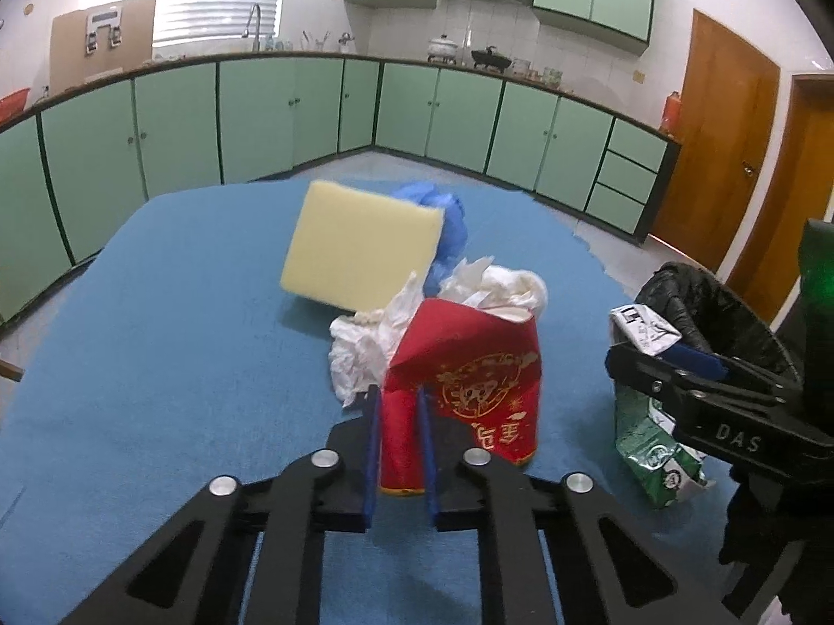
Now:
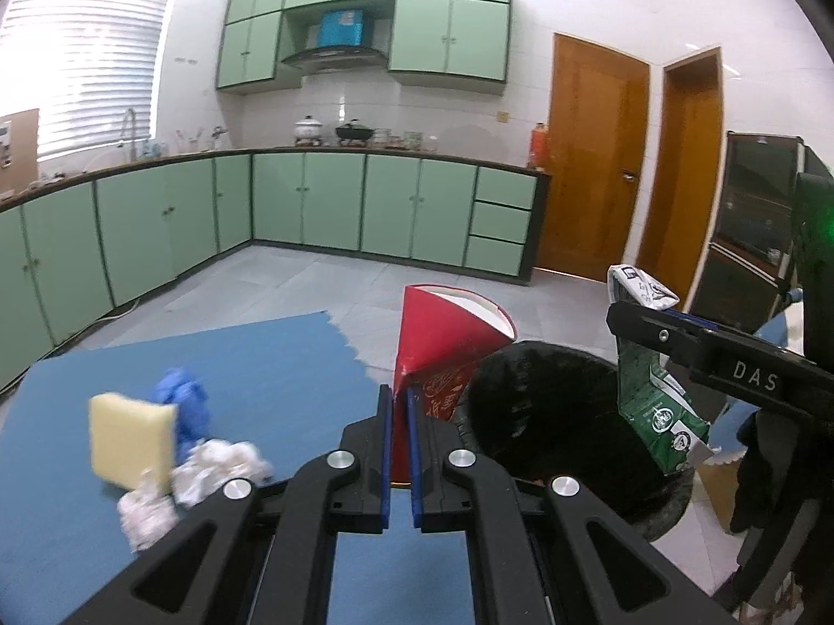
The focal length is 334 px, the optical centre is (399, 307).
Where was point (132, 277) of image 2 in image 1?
[246, 161]
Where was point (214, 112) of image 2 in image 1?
[342, 20]
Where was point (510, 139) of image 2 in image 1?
[644, 100]
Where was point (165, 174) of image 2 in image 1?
[295, 65]
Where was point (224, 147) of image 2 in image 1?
[352, 53]
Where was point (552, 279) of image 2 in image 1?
[662, 247]
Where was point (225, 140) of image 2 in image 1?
[352, 48]
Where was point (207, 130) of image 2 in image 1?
[334, 35]
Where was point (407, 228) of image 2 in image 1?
[536, 161]
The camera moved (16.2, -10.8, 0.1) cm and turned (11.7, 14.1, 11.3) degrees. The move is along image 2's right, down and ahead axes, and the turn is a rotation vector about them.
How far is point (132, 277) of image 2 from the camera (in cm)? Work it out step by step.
In image 1: (246, 161)
Lens distortion: too large to triangulate
Depth by eye ≈ 135.8 cm
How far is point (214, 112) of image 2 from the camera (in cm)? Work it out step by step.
In image 1: (342, 20)
Lens distortion: too large to triangulate
Depth by eye ≈ 214.0 cm
